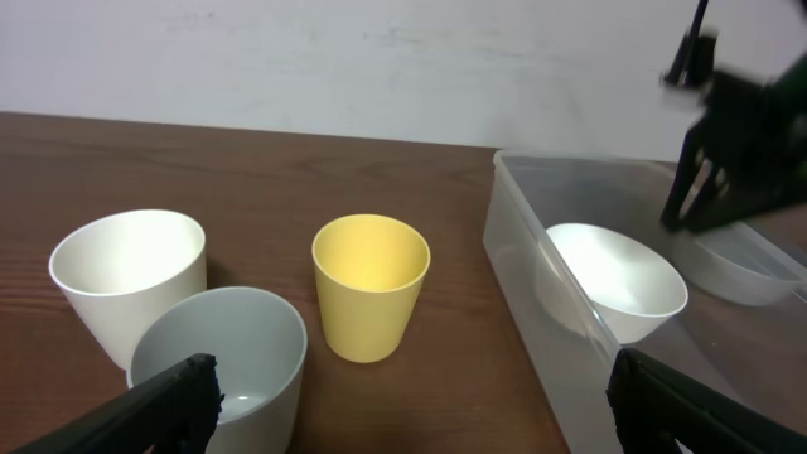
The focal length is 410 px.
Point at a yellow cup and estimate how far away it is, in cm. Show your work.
Location: (371, 252)
Edge pixels: (371, 215), (371, 361)
Apparent size = 361 - 215 = 146 px
Real size ~ 10.2 cm
Distance = focal length * real size / apparent size = 410 * 10.2 / 146 = 28.6 cm
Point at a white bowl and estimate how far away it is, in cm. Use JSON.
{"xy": [632, 283], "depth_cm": 36.2}
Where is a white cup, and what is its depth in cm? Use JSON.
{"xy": [127, 262], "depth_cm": 26.6}
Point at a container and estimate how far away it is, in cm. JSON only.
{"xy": [735, 344], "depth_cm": 35.6}
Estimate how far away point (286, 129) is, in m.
0.58
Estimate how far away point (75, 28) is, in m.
0.49
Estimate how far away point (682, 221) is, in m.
0.30
